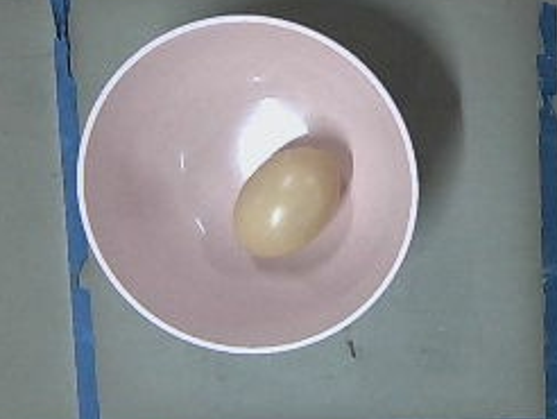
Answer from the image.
How long is the egg located at <288, 200>?
A. 0.059 metres B. 0.085 metres
=> A
need width of the pink bowl located at <225, 89>
A. 0.235 metres B. 0.148 metres C. 0.092 metres D. 0.058 metres
=> B
Find the true width of the egg located at <288, 200>.
A. 0.076 metres B. 0.042 metres
=> B
In three-dimensional space, how far apart are the egg located at <288, 200> and the pink bowl located at <225, 89>?
A. 0.062 metres B. 0.033 metres
=> A
